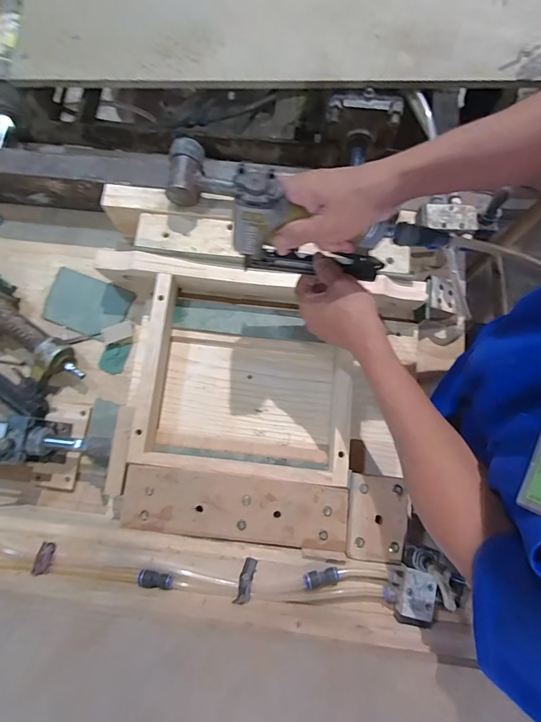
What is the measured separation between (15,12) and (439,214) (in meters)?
0.762

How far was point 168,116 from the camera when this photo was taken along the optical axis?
2.530 ft

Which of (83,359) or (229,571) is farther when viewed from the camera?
(83,359)

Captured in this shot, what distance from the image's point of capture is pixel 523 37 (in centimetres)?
57.4

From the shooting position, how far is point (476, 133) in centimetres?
34.1

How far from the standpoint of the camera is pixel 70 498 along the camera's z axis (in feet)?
1.698

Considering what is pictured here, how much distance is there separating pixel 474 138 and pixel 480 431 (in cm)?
26.9

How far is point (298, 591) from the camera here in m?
0.419

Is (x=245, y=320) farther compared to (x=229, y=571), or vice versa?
(x=245, y=320)

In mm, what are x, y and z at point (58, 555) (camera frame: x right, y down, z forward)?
(-253, 233, 420)

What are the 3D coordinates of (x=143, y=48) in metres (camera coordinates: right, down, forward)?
(-0.195, -0.474, 0.584)

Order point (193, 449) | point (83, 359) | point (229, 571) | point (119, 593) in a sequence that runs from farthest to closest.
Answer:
point (83, 359), point (193, 449), point (229, 571), point (119, 593)

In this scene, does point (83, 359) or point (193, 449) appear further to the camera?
point (83, 359)

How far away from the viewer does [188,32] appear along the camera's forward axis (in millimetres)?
587

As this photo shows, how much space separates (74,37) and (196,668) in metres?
0.875

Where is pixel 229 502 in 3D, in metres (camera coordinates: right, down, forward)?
(-0.053, 0.183, 0.459)

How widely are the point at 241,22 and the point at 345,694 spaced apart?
0.893 m

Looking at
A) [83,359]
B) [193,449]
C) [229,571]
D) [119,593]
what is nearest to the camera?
[119,593]

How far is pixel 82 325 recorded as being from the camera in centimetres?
58.7

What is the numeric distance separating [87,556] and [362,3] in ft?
2.861

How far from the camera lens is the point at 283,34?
0.585 meters

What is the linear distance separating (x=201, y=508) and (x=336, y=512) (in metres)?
0.171

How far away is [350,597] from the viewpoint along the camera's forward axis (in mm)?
426
